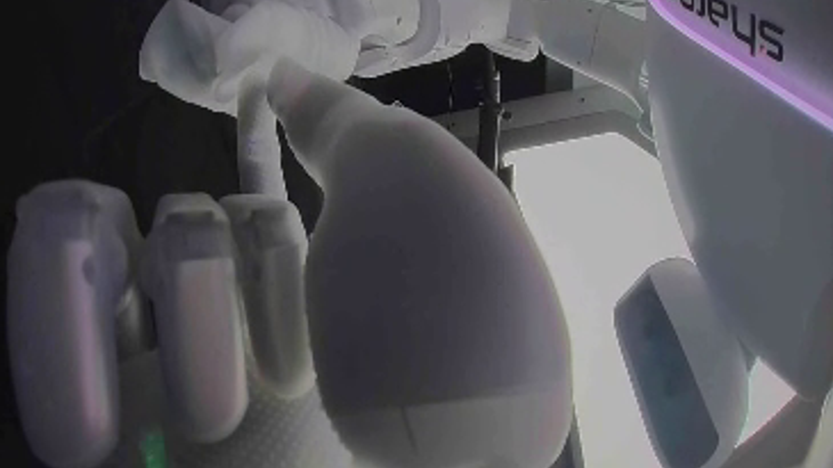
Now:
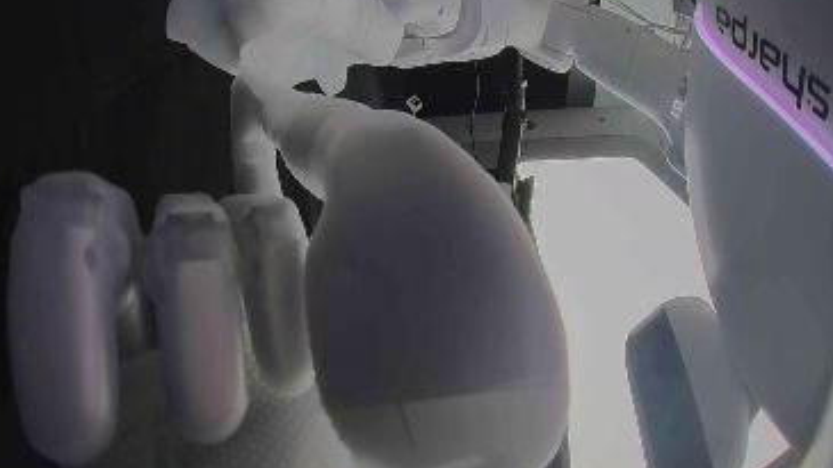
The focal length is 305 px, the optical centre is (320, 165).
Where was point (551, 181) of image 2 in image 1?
[532, 167]
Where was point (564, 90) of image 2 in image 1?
[543, 76]
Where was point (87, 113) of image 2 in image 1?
[73, 153]
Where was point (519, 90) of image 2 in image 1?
[492, 83]
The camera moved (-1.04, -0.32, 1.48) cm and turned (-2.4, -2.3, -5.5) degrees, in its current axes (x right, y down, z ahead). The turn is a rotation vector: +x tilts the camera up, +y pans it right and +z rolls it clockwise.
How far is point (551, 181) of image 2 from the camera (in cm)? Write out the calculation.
Same point in image 1: (532, 167)
Lens distortion: too large to triangulate
Depth ~ 178.2 cm
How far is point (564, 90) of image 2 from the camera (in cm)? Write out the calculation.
Same point in image 1: (543, 76)
Lens distortion: too large to triangulate
Depth ~ 224.6 cm
